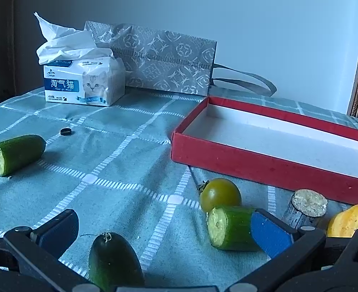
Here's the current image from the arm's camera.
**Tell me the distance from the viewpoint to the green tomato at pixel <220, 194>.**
20.9 centimeters

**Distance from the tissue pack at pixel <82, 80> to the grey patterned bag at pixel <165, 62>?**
18.5 centimeters

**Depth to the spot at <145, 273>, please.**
16.2 centimeters

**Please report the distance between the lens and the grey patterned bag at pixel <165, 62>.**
53.6 centimeters

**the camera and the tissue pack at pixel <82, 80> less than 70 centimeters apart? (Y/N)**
Y

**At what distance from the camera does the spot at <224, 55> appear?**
78.5 centimeters

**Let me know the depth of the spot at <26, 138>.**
25.8 centimeters

